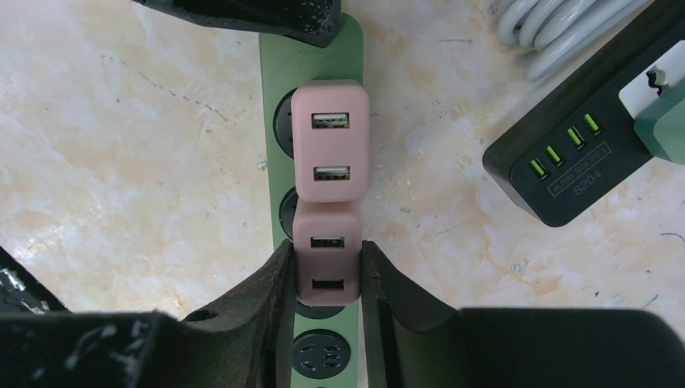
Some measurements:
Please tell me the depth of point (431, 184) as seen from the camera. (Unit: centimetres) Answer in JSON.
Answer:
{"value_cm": 20.4}
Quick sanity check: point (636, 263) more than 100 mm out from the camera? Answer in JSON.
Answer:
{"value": true}
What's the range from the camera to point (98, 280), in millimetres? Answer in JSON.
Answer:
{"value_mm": 219}
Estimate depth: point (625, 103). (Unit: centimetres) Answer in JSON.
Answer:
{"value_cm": 16.1}
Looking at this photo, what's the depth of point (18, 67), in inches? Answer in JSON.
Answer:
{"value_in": 6.9}
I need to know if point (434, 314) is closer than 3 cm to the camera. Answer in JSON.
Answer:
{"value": false}
